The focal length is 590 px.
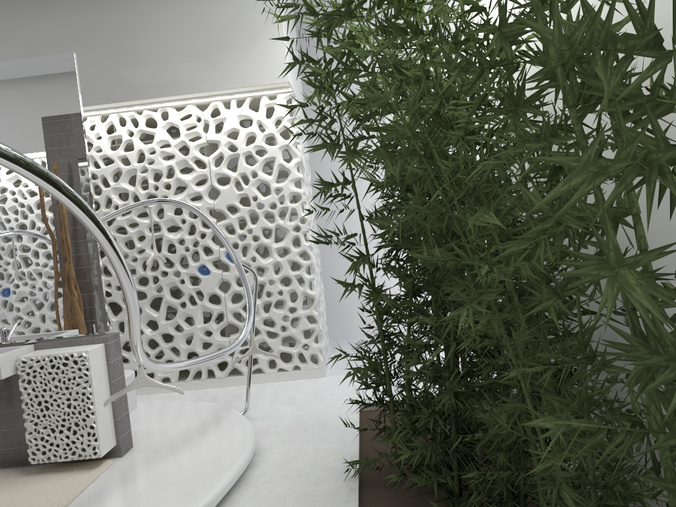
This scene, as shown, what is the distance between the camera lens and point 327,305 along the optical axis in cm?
864

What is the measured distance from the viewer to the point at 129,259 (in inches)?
253

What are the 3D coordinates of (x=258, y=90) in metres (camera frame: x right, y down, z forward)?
(-0.85, -1.74, 6.26)

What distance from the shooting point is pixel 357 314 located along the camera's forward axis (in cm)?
863

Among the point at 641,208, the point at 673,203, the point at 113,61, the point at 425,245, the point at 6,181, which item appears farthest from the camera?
the point at 113,61

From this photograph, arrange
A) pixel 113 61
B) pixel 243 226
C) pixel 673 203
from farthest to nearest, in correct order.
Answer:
pixel 243 226
pixel 113 61
pixel 673 203

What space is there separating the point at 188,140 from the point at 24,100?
92.2 inches

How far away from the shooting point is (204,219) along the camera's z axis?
17.9ft

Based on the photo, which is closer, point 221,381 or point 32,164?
point 32,164

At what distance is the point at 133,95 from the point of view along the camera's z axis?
5.96m

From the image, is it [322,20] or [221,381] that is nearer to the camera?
[322,20]

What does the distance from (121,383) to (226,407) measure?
1122 millimetres

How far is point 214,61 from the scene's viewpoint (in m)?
5.92

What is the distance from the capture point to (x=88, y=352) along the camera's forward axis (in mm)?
3814

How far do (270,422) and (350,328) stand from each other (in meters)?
3.73

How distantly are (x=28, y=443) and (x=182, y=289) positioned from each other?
9.02ft

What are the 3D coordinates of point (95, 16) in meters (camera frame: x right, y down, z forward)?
(-2.46, -2.41, 5.95)

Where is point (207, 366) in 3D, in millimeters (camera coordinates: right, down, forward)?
(-1434, 1238, 6438)

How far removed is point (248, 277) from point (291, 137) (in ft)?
5.21

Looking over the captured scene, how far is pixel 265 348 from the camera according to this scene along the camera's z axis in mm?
7576

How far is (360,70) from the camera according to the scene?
2706 millimetres

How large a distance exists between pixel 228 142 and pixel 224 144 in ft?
0.15

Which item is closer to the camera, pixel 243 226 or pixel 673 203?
pixel 673 203
